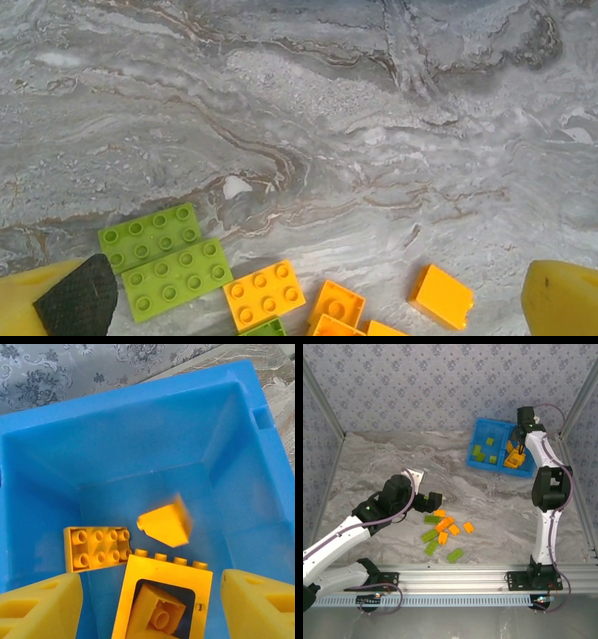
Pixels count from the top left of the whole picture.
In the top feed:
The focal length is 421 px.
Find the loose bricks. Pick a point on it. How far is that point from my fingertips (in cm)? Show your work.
Where the fingertips would meet: pixel (314, 283), depth: about 9.3 cm
Loose bricks: pixel (266, 294), depth: about 27.7 cm
Ahead = object depth - fingertip depth = 27.7 - 9.3 = 18.4 cm
Right of the fingertips: about -2.9 cm
Down from the fingertips: about 7.7 cm
Total distance = sqrt(ahead^2 + right^2 + down^2) = sqrt(18.4^2 + (-2.9)^2 + 7.7^2) = 20.2 cm
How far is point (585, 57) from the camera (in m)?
0.503
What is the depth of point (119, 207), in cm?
29.9
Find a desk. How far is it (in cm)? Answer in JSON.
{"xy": [282, 83], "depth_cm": 38.2}
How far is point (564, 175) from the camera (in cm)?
40.9
